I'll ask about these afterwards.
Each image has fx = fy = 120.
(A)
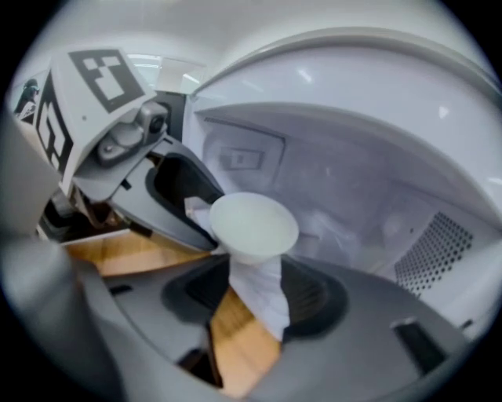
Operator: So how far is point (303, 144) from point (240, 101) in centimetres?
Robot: 27.2
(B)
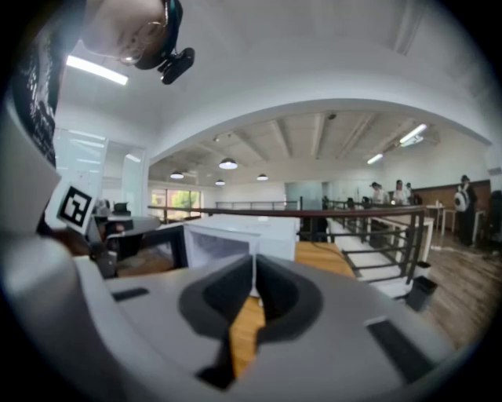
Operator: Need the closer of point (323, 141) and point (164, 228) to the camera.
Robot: point (164, 228)
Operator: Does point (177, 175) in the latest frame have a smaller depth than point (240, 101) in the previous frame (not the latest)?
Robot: No.
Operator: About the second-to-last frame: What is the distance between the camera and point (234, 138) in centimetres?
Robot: 23.4
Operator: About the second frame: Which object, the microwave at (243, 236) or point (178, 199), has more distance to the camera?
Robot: point (178, 199)
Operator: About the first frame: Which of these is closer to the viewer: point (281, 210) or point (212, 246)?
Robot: point (212, 246)
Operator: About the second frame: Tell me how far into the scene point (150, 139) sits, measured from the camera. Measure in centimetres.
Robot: 220.3
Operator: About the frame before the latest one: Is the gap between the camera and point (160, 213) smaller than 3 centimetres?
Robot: No.
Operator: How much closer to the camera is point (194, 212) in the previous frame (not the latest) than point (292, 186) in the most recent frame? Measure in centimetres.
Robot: 503.1
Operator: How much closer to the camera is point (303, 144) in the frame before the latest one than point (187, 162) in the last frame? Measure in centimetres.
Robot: 461.4
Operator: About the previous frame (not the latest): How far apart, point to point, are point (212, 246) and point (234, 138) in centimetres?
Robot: 21.8
